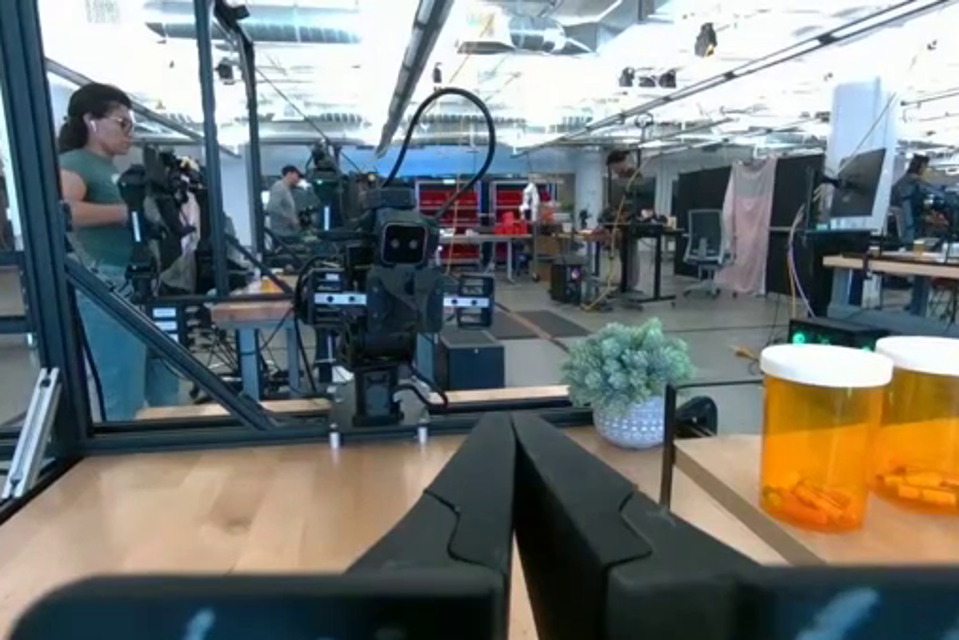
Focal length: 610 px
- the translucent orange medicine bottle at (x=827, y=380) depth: 0.22 m
